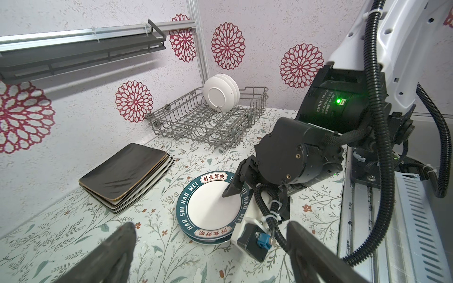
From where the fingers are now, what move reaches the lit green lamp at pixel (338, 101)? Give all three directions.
Roughly 16 cm right, 4 cm up and 13 cm forward.
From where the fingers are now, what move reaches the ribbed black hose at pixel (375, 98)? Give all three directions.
Roughly 16 cm right, 5 cm up and 9 cm forward.
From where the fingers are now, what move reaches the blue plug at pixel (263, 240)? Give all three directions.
Roughly 7 cm right, 12 cm down and 7 cm forward.
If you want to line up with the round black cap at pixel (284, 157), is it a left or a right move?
Pretty sure it's right.
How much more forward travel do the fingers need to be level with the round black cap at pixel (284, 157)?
Still 8 cm.
